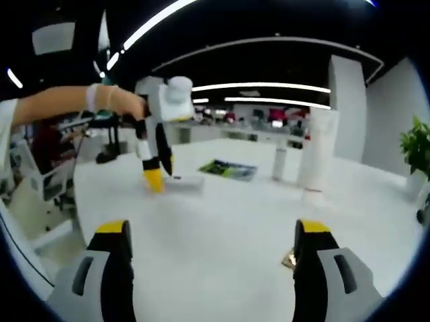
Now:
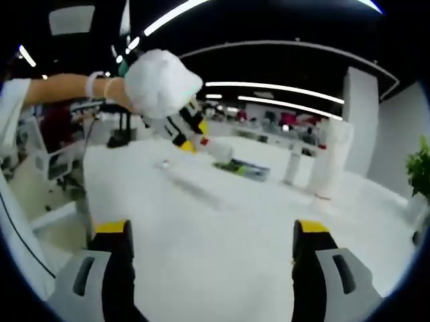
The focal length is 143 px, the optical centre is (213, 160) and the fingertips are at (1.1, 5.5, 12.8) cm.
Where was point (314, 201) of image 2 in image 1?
[304, 195]
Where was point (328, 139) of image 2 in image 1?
[312, 129]
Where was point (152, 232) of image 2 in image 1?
[147, 239]
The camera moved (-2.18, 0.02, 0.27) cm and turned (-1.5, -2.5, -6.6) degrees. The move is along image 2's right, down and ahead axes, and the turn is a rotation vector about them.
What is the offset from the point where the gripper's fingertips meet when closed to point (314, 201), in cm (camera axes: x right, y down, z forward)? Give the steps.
Same point in image 1: (304, 195)
Lens distortion: too large to triangulate
Estimated depth ≈ 22.6 cm
Right of the camera ≈ 20.4 cm
Down from the camera ≈ 8.4 cm
Offset = (right, down, depth) − fingertips = (20.4, 8.4, 22.6) − (1.1, 5.5, 12.8) = (19.3, 2.9, 9.8) cm
If I closed now, would that point be between the fingertips? no
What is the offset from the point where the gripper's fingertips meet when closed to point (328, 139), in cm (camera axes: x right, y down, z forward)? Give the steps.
Same point in image 1: (312, 129)
Lens distortion: too large to triangulate
Estimated depth ≈ 19.8 cm
Right of the camera ≈ 21.2 cm
Down from the camera ≈ -3.9 cm
Offset = (right, down, depth) − fingertips = (21.2, -3.9, 19.8) − (1.1, 5.5, 12.8) = (20.1, -9.4, 7.0) cm
If I closed now, would that point be between the fingertips? no
